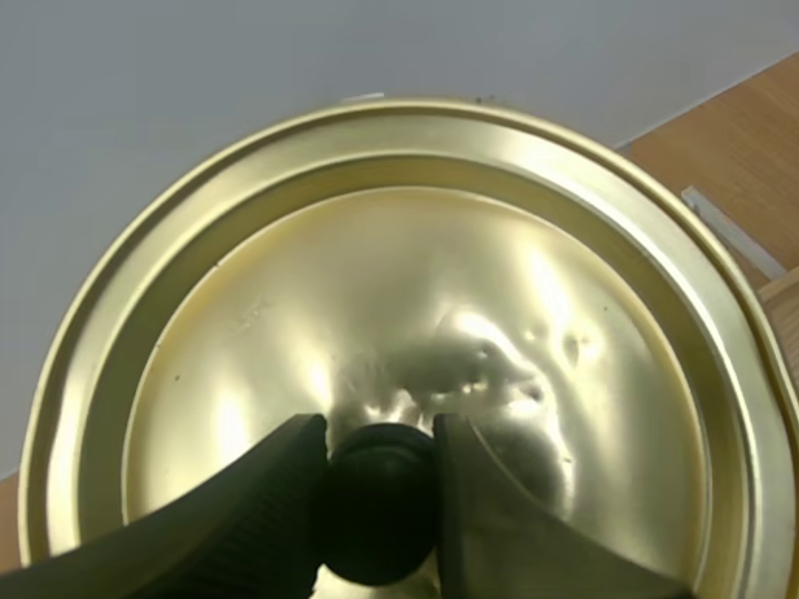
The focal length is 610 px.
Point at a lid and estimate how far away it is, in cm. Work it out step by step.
Location: (408, 262)
Edges: (72, 307), (797, 407)
Size in the image = √((797 − 72)² + (407 − 307)²) = 732 px
True size ≈ 16.1 cm
Depth = focal length × true size ÷ size in the image = 610 × 16.1 ÷ 732 = 13.4 cm
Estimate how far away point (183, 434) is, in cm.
14.4
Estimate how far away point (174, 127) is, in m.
0.264
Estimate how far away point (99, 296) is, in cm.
14.1
